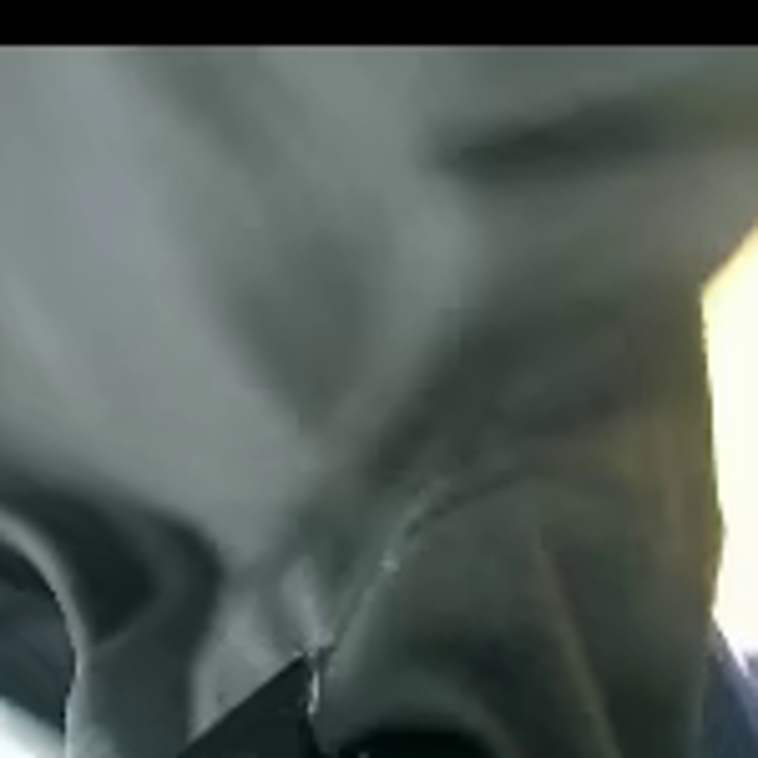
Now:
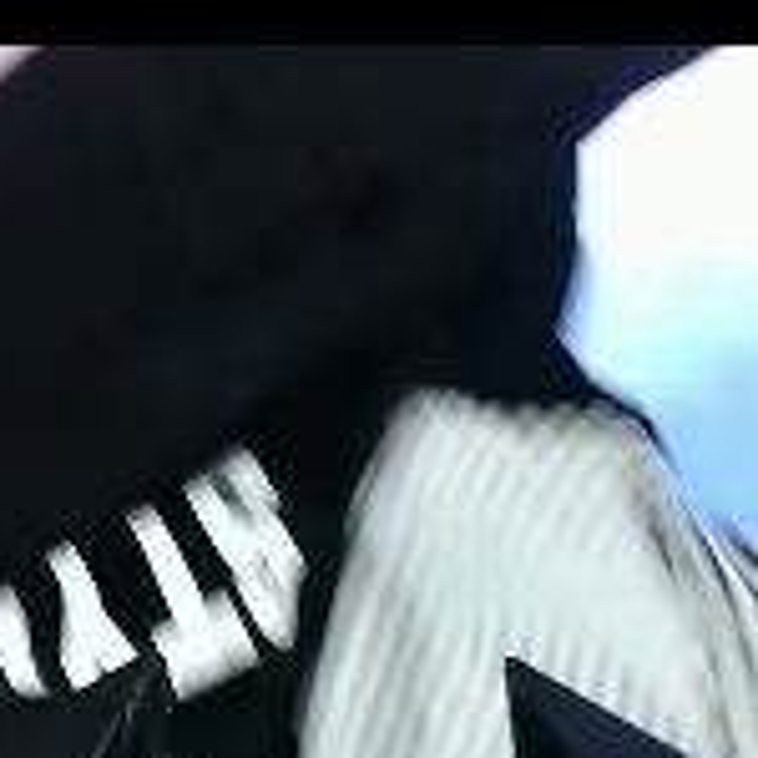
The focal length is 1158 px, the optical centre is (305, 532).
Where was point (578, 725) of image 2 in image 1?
on the gripper
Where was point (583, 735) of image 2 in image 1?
on the gripper
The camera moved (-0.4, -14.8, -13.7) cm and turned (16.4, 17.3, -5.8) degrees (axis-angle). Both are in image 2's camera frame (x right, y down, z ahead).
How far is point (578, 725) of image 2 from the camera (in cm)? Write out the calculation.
Same point in image 1: it moves with the camera, so can't triangulate
Estimated depth ≈ 16.8 cm
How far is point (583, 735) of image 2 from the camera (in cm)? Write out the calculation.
Same point in image 1: it moves with the camera, so can't triangulate
Estimated depth ≈ 16.4 cm
